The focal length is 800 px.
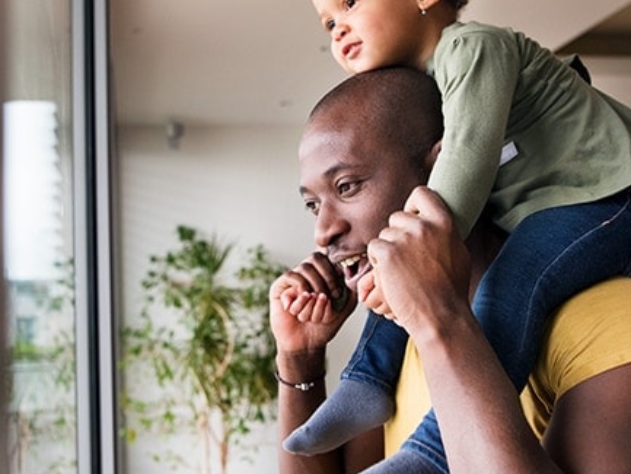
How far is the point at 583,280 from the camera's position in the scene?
0.64 meters

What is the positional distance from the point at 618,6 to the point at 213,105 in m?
2.14

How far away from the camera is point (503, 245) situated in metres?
0.67

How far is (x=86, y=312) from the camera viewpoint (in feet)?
4.44

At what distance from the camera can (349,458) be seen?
0.93 metres

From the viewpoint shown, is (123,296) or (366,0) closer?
(366,0)

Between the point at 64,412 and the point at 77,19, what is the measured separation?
2.17ft

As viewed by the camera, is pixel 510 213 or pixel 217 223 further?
pixel 217 223

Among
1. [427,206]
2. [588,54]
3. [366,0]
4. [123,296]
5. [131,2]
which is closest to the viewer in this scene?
[427,206]

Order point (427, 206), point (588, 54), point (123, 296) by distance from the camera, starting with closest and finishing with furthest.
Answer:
point (427, 206)
point (588, 54)
point (123, 296)

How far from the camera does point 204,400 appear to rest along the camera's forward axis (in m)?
4.04

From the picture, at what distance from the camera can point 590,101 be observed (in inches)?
27.2

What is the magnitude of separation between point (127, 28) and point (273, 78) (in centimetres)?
87

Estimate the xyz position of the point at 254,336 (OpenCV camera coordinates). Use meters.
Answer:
(-0.32, 0.51, 4.08)

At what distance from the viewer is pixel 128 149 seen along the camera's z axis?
4.63 metres

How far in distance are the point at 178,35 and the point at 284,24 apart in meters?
0.45

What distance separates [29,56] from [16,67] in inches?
7.2

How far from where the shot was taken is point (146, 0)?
114 inches

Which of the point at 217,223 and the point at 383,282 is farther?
the point at 217,223

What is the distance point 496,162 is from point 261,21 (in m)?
2.66

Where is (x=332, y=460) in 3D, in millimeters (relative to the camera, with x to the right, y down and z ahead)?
(20, 257, 911)

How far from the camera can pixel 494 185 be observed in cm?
67

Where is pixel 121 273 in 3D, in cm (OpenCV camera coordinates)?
(-110, 21, 447)
